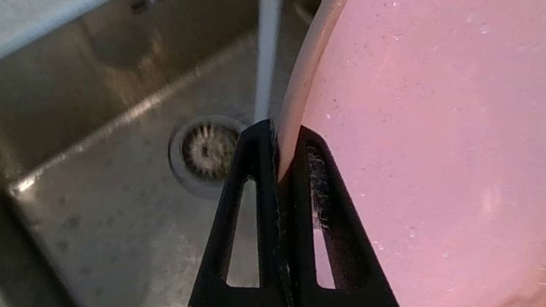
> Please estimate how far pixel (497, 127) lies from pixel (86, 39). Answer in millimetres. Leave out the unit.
401
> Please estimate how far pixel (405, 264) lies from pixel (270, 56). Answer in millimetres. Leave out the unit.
544
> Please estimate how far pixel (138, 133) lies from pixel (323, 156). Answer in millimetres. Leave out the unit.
548
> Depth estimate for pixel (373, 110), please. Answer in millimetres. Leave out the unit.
157
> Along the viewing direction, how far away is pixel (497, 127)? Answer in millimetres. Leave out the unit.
189
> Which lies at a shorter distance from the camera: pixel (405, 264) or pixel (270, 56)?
pixel (405, 264)
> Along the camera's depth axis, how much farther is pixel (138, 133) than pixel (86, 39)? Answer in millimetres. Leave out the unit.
158
